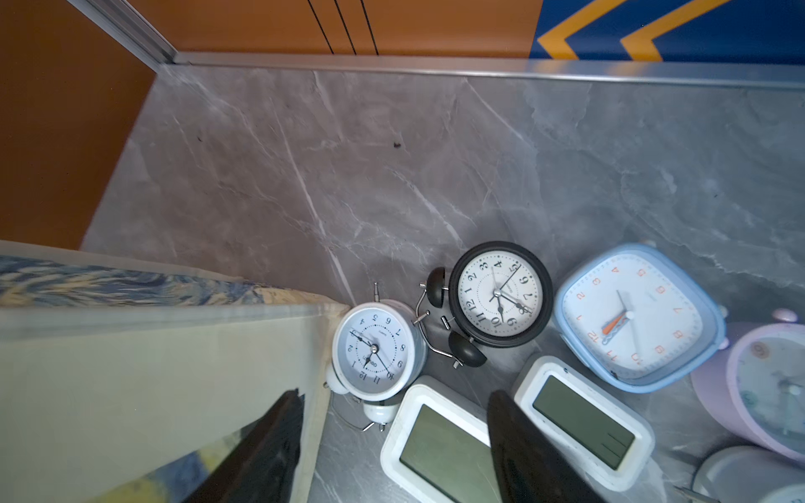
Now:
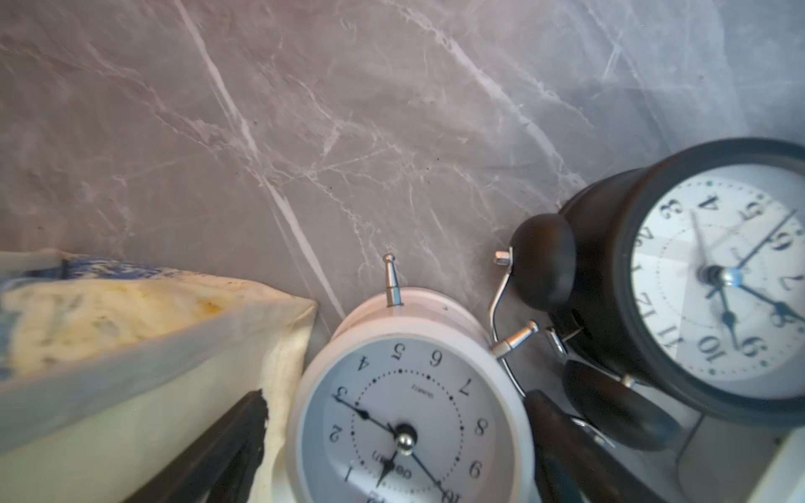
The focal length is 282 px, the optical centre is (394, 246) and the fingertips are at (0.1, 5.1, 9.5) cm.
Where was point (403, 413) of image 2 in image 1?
[375, 339]
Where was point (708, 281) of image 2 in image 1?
[496, 295]
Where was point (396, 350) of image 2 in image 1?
[374, 317]
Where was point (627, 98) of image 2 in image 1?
[493, 213]
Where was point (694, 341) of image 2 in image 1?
[490, 319]
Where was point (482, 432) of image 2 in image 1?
[403, 350]
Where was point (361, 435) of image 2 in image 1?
[359, 349]
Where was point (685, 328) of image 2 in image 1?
[486, 314]
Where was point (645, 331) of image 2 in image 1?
[469, 315]
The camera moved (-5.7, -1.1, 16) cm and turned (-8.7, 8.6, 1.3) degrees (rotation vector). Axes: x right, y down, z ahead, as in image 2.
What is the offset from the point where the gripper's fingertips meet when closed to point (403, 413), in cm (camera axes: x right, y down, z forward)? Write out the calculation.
Match in image 1: (375, 339)
Lens distortion: small
With the camera's turn undone = (375, 339) rotated by (8.7, -8.6, -1.3) degrees = (335, 296)
Shift in y = 296 − 413 = -117 px
Pixels from centre = 296 − 246 = 50 px
Depth = (focal length × move down − pixels from centre × move ahead) / shift = (282 × (-1.1) − 50 × 16) / (-117) = (-310.2 − 800) / (-117) = -1110.2 / (-117) = 9.5 cm
Right of the camera ≈ 0.3 cm
Down from the camera ≈ 5.3 cm
Offset = (right, down, depth) − fingertips = (0.3, 5.3, 9.5) − (0.1, 5.1, 9.5) = (0.2, 0.2, 0.0) cm
If I closed now, would that point be between the fingertips? yes
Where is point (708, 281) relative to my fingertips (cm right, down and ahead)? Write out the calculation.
Match in image 1: (496, 295)
Lens distortion: small
With the camera's turn undone = (496, 295) rotated by (8.7, -8.6, -1.3) degrees = (450, 249)
Shift in x = 450 − 708 = -258 px
Pixels from centre = 450 − 394 = 56 px
Depth = (focal length × move right − pixels from centre × move ahead) / shift = (282 × (-5.7) − 56 × 16) / (-258) = (-1607.4 − 896) / (-258) = -2503.4 / (-258) = 9.7 cm
Right of the camera = (x − centre x) × depth / focal length = (708 − 394) × 9.7 / 282 = 10.8 cm
Down from the camera = (y − centre y) × depth / focal length = (281 − 246) × 9.7 / 282 = 1.2 cm
Offset = (right, down, depth) − fingertips = (10.8, 1.2, 9.7) − (0.1, 5.1, 9.5) = (10.7, -3.9, 0.2) cm
If I closed now, would that point be between the fingertips? no
